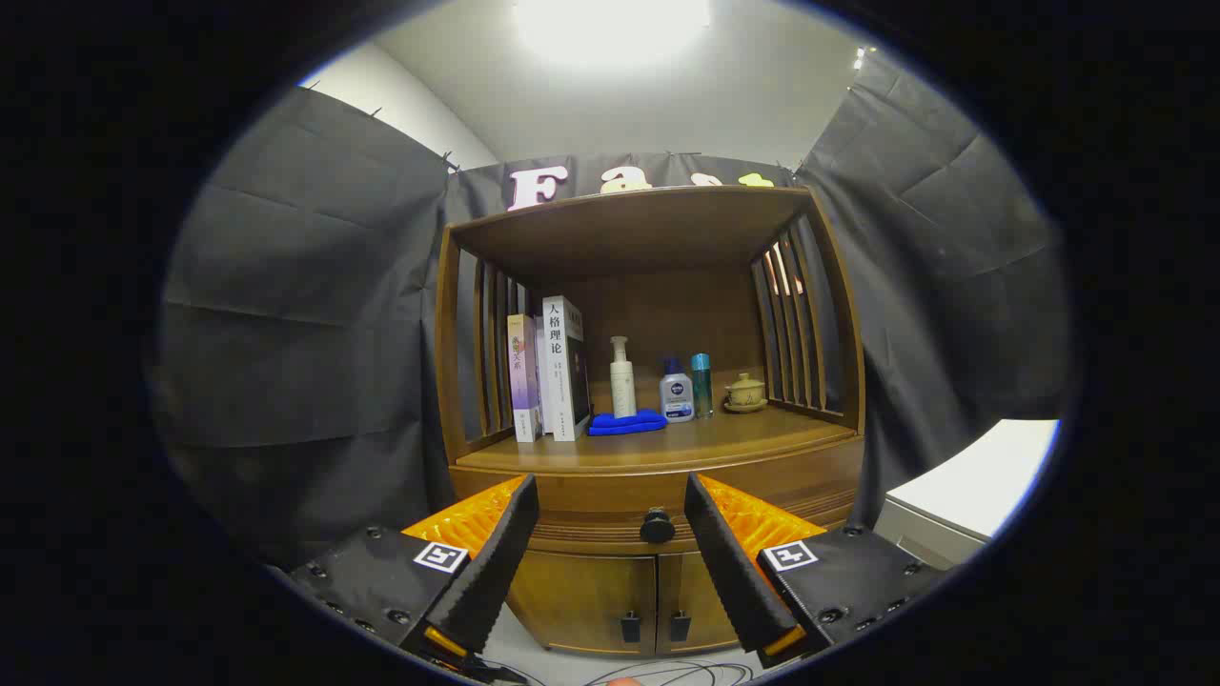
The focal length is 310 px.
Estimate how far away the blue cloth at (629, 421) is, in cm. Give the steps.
Real span ~ 12.7 cm
Edge pixels: (589, 426), (664, 417)
Span in the image = sqrt((664 - 589)**2 + (426 - 417)**2) = 76 px
Distance from the camera = focal length * real span / span in the image = 310 * 12.7 / 76 = 51.8 cm
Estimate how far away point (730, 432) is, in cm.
44.1
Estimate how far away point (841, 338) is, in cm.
33.5
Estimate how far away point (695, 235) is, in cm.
50.4
